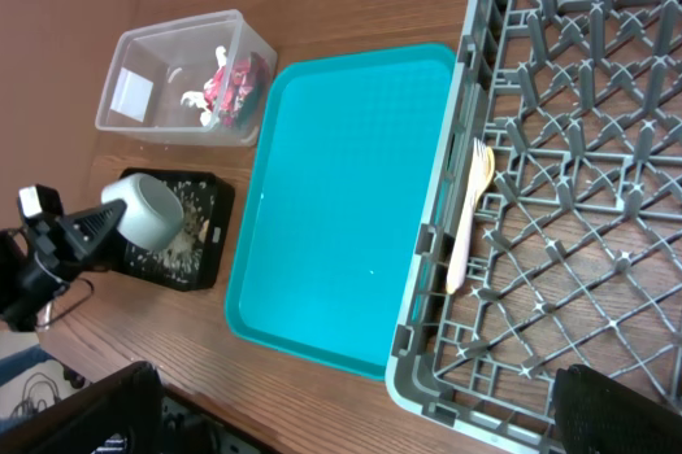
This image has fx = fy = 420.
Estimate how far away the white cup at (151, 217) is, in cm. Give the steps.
Real size ≈ 10.6 cm
Opposite edges: (115, 181), (172, 238)
Size in pixels = √((172 − 115)² + (238 − 181)²) = 81 px
Depth = focal length × real size ÷ size in pixels = 420 × 10.6 ÷ 81 = 55.0 cm
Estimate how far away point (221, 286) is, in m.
0.647
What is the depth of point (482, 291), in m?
0.372
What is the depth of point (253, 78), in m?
0.649
